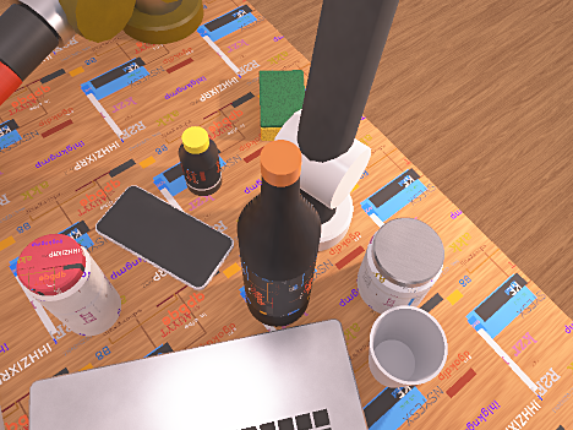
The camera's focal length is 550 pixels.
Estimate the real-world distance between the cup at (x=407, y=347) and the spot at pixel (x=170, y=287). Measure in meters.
0.29 m
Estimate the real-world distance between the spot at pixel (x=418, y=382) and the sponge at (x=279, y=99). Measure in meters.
0.41 m
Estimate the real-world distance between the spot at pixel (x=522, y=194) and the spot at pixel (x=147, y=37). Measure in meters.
1.44 m
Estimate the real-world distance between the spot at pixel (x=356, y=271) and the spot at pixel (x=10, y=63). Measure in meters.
0.47 m
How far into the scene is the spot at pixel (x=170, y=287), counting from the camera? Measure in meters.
0.66 m
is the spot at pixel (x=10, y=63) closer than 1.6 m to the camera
Yes
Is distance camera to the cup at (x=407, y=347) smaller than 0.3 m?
No
